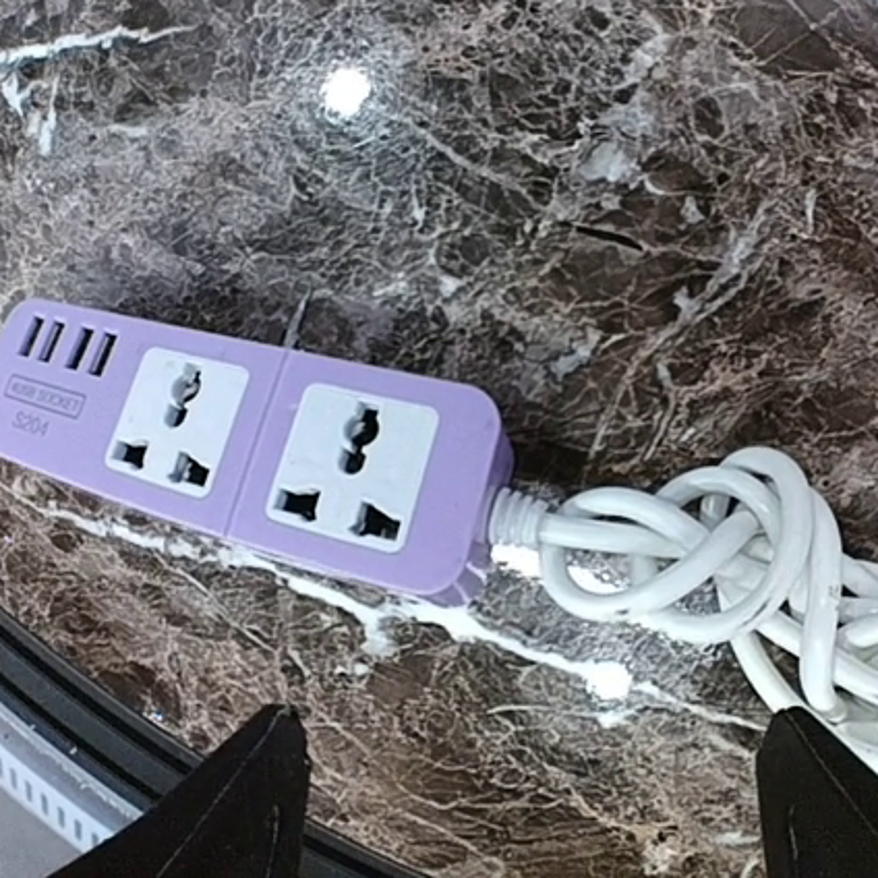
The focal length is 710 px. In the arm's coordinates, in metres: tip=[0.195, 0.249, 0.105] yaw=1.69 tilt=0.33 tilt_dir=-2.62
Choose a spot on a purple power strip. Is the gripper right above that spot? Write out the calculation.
Purple power strip: at (353, 471)
Spot straight below the gripper: (576, 570)
Gap right in the picture: about -0.052 m
Gap up in the picture: about 0.023 m
Picture right, in the arm's axes = (cos(yaw), sin(yaw)) = (cos(1.69), sin(1.69)) = (-0.119, 0.993)
Picture up, in the arm's axes = (-sin(yaw), cos(yaw)) = (-0.993, -0.119)
Move = gap right * picture right + gap up * picture up = -0.052 * (-0.119, 0.993) + 0.023 * (-0.993, -0.119) = (-0.017, -0.054) m
New position = tip + move = (0.195, 0.249) + (-0.017, -0.054) = (0.178, 0.195) m
Length of the move = sqrt((-0.017)^2 + (-0.054)^2) = 0.057 m
Lined up (within 0.02 m)? 0.057 >= 0.02, so no
